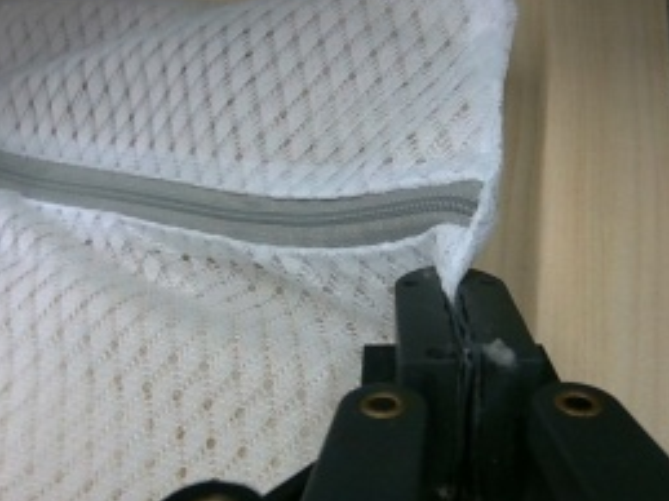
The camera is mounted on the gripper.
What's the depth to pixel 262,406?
Depth: 11.2 cm.
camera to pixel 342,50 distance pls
The camera is 15.8 cm from pixel 342,50.
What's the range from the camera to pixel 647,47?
Somewhere near 17.1 cm.
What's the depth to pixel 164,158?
Looks like 17.2 cm.
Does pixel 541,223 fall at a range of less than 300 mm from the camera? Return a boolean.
True
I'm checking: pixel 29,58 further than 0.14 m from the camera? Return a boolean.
True
